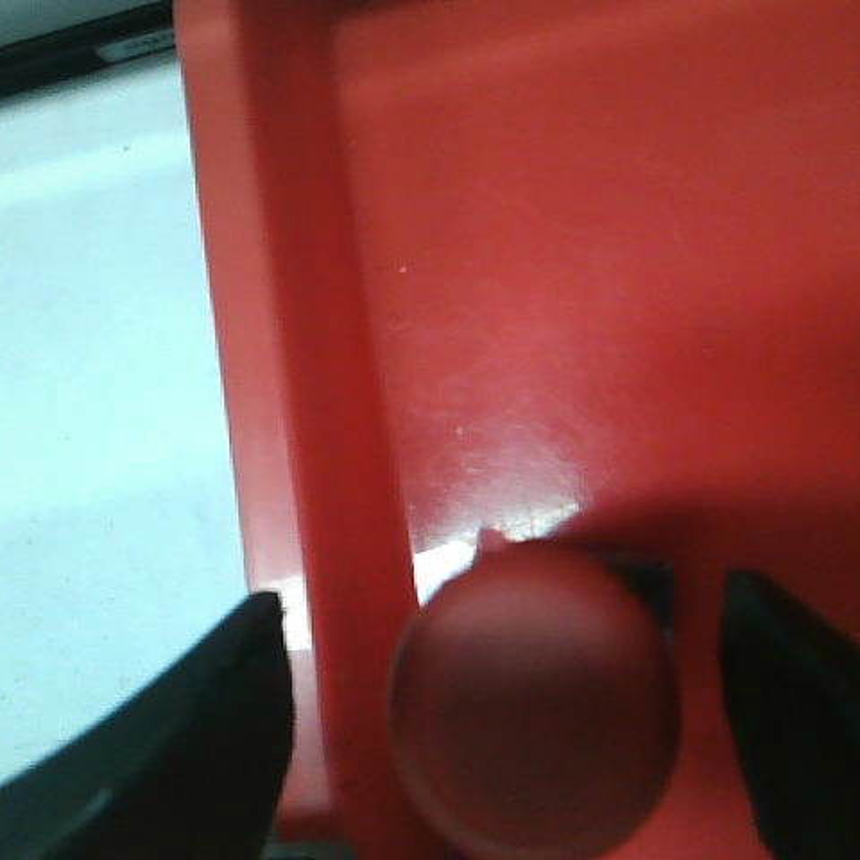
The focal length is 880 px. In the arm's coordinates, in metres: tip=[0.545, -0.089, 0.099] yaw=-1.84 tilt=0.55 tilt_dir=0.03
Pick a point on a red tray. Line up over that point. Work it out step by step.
Red tray: at (699, 282)
Going straight down, the gripper lands at: (519, 651)
Gap right in the image ≈ 0.029 m
Gap up in the image ≈ 0.069 m
Image right, in the arm's axes = (cos(yaw), sin(yaw)) = (cos(-1.84), sin(-1.84)) = (-0.266, -0.964)
Image up, in the arm's axes = (-sin(yaw), cos(yaw)) = (0.964, -0.266)
Move = gap right * image right + gap up * image up = 0.029 * (-0.266, -0.964) + 0.069 * (0.964, -0.266) = (0.059, -0.046) m
New position = tip + move = (0.545, -0.089) + (0.059, -0.046) = (0.604, -0.135) m
Distance to move = sqrt(0.059^2 + (-0.046)^2) = 0.075 m
Already lined up (within 0.02 m)? 0.075 >= 0.02, so no
